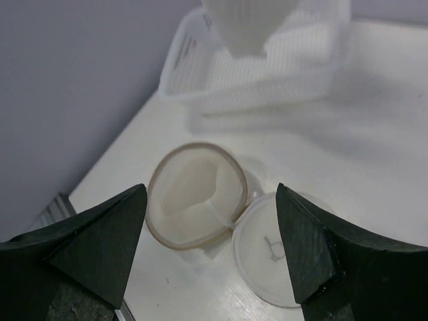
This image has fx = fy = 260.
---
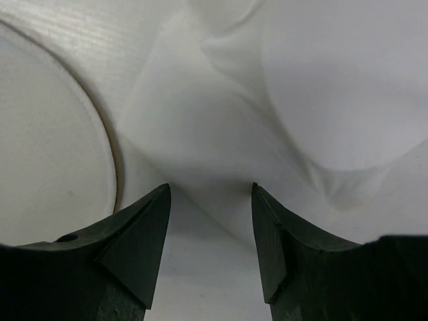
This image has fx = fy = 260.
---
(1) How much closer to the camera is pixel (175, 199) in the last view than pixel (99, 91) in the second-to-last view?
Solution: 49.3 centimeters
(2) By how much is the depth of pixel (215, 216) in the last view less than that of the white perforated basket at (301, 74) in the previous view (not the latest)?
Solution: 21.9 centimeters
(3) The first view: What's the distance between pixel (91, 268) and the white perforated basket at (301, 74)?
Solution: roughly 37.5 centimeters
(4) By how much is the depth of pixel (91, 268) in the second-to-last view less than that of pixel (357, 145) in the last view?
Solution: 8.7 centimeters
